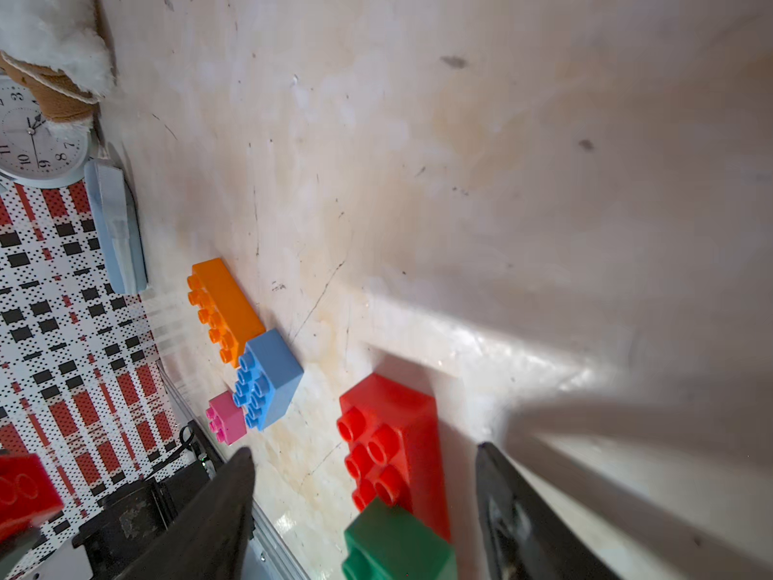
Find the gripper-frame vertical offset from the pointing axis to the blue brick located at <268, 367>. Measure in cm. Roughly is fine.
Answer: Down: 3 cm.
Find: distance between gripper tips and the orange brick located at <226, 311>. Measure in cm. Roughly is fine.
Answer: 14 cm.
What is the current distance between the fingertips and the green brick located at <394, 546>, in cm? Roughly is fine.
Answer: 3 cm.
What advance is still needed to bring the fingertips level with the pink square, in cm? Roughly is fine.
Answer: 15 cm.
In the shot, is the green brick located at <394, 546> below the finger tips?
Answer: Yes.
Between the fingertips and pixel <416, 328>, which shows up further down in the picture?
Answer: The fingertips.
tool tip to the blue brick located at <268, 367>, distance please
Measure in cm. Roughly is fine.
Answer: 10 cm.
